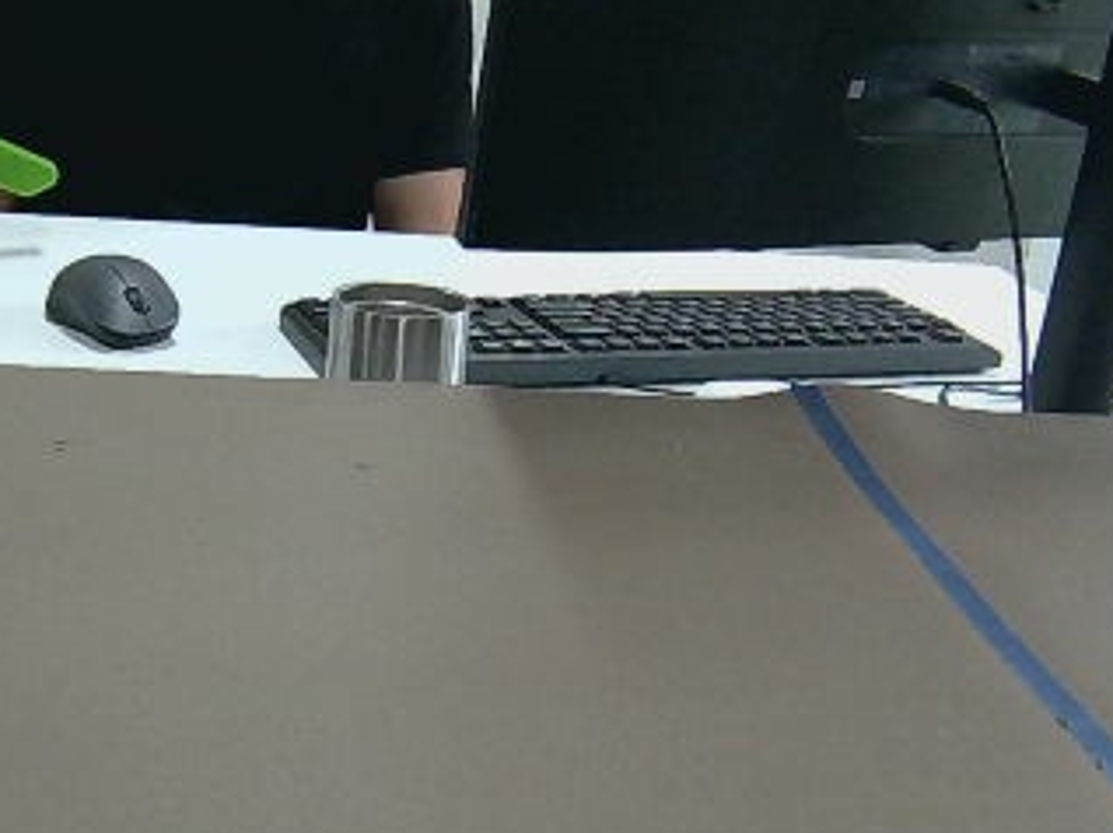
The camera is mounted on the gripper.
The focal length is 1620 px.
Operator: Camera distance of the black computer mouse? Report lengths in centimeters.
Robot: Relative to the camera, the black computer mouse sits at a depth of 98.7 cm.
